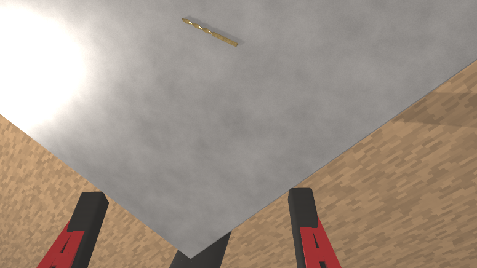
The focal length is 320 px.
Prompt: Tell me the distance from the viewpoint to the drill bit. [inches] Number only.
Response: 11.4

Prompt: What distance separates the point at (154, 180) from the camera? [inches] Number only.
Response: 15.7

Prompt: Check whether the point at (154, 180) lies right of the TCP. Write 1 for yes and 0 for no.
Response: 0

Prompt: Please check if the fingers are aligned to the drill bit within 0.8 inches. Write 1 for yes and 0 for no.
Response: 0

